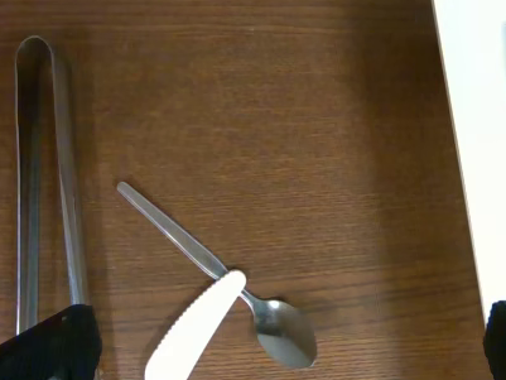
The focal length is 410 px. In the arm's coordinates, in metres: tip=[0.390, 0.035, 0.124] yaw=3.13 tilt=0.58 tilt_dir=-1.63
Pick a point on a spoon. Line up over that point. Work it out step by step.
Spoon: pixel (287, 337)
Spot straight below the gripper: (285, 269)
Gap right in the picture: about 0.001 m
Gap up in the picture: about -0.033 m
Picture right, in the arm's axes = (cos(yaw), sin(yaw)) = (cos(3.13), sin(3.13)) = (-1.000, 0.012)
Picture up, in the arm's axes = (-sin(yaw), cos(yaw)) = (-0.012, -1.000)
Move = gap right * picture right + gap up * picture up = 0.001 * (-1.000, 0.012) + (-0.033) * (-0.012, -1.000) = (-0.001, 0.033) m
New position = tip + move = (0.390, 0.035) + (-0.001, 0.033) = (0.389, 0.068) m
Distance to move = sqrt((-0.001)^2 + 0.033^2) = 0.033 m
Lined up already (within 0.02 m)? 0.033 >= 0.02, so no
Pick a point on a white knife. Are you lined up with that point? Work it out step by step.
White knife: pixel (181, 349)
Spot straight below the gripper: (285, 269)
Gap right in the picture: about -0.055 m
Gap up in the picture: about -0.042 m
Picture right, in the arm's axes = (cos(yaw), sin(yaw)) = (cos(3.13), sin(3.13)) = (-1.000, 0.012)
Picture up, in the arm's axes = (-sin(yaw), cos(yaw)) = (-0.012, -1.000)
Move = gap right * picture right + gap up * picture up = -0.055 * (-1.000, 0.012) + (-0.042) * (-0.012, -1.000) = (0.056, 0.041) m
New position = tip + move = (0.390, 0.035) + (0.056, 0.041) = (0.446, 0.076) m
Distance to move = sqrt(0.056^2 + 0.041^2) = 0.069 m
Lined up (within 0.02 m)? 0.069 >= 0.02, so no
